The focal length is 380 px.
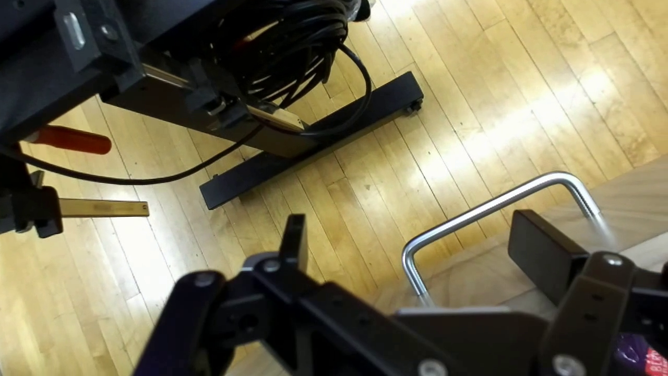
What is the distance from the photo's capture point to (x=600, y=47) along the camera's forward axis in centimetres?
86.9

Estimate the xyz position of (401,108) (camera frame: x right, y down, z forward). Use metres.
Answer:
(0.150, -0.176, 0.894)

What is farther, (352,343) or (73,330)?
(73,330)

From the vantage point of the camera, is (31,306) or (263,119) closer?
(263,119)

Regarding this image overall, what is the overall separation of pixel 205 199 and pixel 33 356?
813 millimetres

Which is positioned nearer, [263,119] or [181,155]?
[263,119]

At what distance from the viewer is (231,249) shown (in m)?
1.056

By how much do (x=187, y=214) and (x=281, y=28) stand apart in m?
0.923

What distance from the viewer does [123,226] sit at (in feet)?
3.748

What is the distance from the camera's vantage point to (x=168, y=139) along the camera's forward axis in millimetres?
1120

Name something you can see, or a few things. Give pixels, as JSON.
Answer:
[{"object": "silver handle", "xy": [486, 210]}]

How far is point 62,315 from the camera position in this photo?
1175 mm

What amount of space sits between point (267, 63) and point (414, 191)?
70.9 centimetres

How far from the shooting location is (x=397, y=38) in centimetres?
97.6

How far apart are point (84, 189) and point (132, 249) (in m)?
0.255

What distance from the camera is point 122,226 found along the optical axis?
1.143 m

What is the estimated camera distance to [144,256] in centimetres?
112.0

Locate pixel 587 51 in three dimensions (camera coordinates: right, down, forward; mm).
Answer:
(573, -303, 874)
